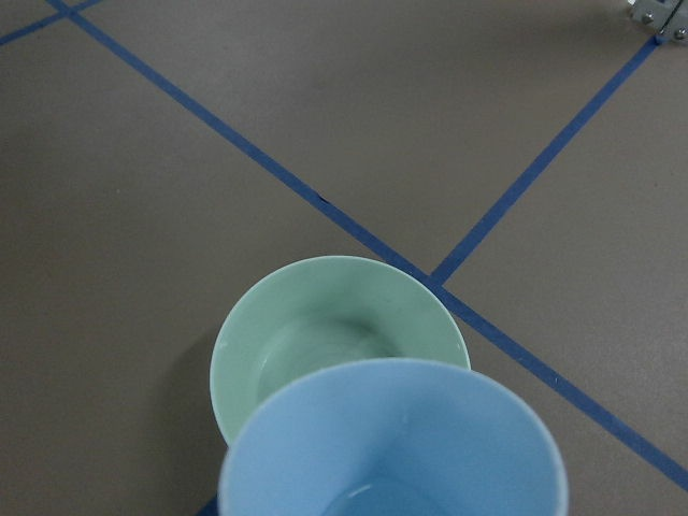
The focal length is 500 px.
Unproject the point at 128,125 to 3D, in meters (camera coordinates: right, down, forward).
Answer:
(-0.148, -0.090, 0.339)

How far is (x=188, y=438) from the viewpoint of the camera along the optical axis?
24.8cm

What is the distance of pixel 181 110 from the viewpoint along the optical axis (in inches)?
13.69

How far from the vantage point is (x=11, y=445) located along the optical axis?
0.795 ft

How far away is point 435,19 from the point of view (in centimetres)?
40.7

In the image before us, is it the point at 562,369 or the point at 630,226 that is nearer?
the point at 562,369

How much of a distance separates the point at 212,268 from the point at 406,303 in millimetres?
116

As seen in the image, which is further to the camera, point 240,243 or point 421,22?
point 421,22

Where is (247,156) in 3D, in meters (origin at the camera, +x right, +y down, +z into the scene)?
(-0.065, -0.067, 0.332)

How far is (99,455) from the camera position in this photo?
242mm

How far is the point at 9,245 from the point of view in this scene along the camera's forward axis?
0.960 ft

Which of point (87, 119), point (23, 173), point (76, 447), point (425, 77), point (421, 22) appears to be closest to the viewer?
point (76, 447)

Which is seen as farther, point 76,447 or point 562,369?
point 562,369

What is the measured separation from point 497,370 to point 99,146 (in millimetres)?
288

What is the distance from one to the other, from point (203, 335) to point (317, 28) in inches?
10.34

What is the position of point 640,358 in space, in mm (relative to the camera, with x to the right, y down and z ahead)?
(168, 58, 280)

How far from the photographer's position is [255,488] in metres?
0.149

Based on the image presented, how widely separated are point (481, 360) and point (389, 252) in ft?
0.270

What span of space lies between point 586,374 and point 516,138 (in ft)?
0.553

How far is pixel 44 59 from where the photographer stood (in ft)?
1.194

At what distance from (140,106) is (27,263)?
0.131m

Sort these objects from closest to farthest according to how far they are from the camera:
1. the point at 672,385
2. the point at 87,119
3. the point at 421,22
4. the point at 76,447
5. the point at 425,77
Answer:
the point at 76,447
the point at 672,385
the point at 87,119
the point at 425,77
the point at 421,22

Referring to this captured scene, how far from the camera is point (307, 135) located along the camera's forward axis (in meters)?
0.343
